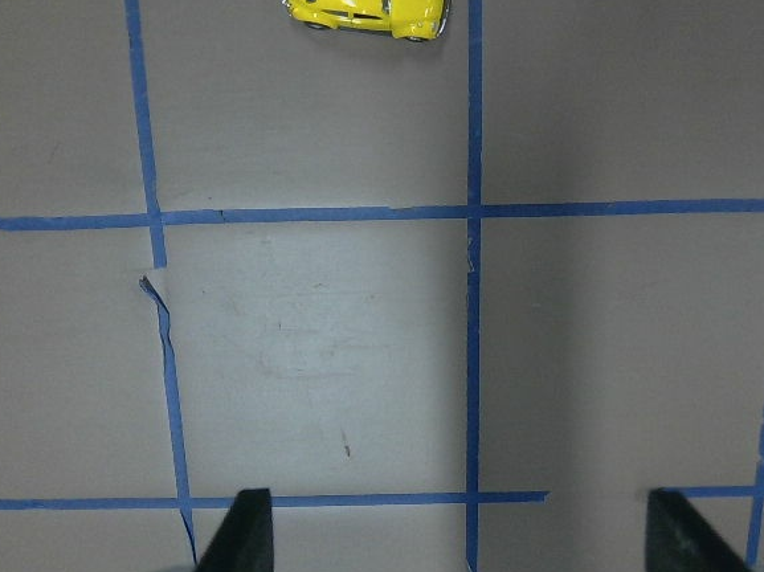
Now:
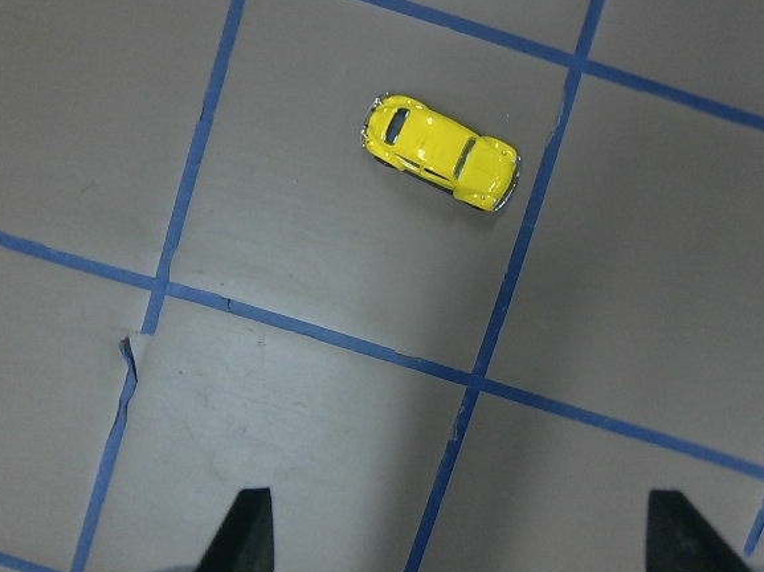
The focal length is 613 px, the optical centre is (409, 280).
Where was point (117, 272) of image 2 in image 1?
[112, 219]
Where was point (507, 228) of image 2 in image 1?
[456, 51]
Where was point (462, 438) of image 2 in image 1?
[479, 267]
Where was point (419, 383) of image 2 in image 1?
[422, 230]
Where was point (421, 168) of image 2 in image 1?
[351, 16]
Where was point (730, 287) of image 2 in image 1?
[694, 33]
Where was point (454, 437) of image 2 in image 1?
[472, 268]
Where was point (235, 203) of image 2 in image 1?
[192, 117]
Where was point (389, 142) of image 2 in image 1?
[311, 0]
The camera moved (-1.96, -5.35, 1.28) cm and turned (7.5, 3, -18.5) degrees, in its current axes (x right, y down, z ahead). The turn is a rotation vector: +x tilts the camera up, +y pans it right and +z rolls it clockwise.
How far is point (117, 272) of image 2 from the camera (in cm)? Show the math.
Same point in image 1: (112, 219)
Lens distortion: small
Without the rotation = (112, 219) rotated by (-7.5, -3, 18.5) degrees = (99, 200)
Parallax in y = 200 - 272 = -72 px
Pixels from centre = 200 - 280 = -80 px
Depth = (focal length × move down - pixels from centre × move ahead) / parallax = (613 × (-5.35) - (-80) × 1.28) / (-72) = (-3279.55 - (-102.4)) / (-72) = -3177.15 / (-72) = 44.1 cm
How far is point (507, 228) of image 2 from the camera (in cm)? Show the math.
Same point in image 1: (456, 51)
Lens distortion: small
Without the rotation = (456, 51) rotated by (-7.5, -3, 18.5) degrees = (478, 159)
Parallax in y = 159 - 228 = -69 px
Pixels from centre = 159 - 280 = -121 px
Depth = (focal length × move down - pixels from centre × move ahead) / parallax = (613 × (-5.35) - (-121) × 1.28) / (-69) = (-3279.55 - (-154.88)) / (-69) = -3124.67 / (-69) = 45.3 cm
